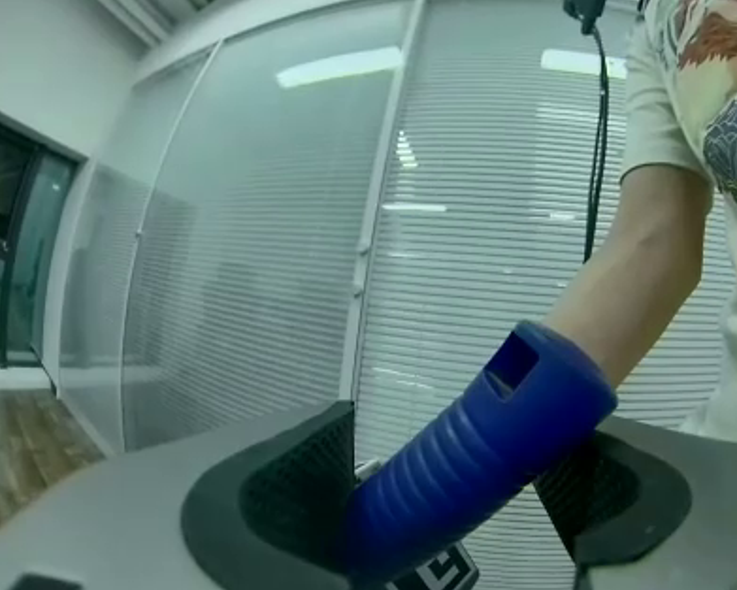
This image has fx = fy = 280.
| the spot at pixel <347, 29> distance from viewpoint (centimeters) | 100 |
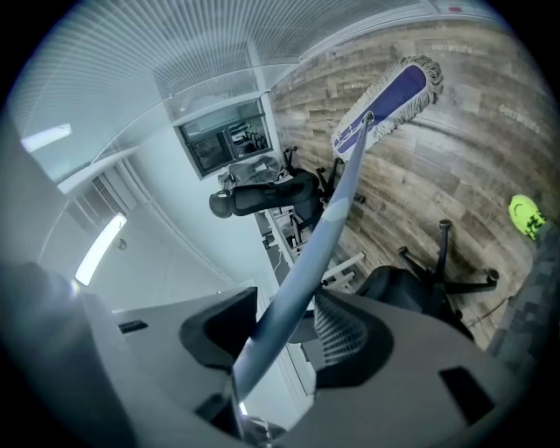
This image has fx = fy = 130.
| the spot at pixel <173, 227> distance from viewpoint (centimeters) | 269 |
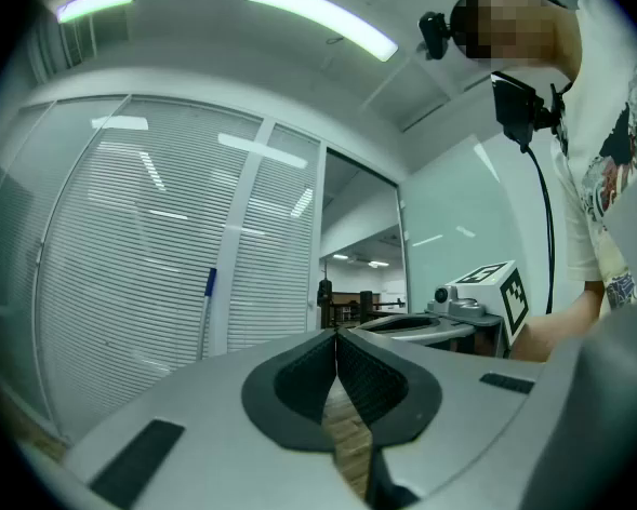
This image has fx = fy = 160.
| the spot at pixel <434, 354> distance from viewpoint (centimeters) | 6 |
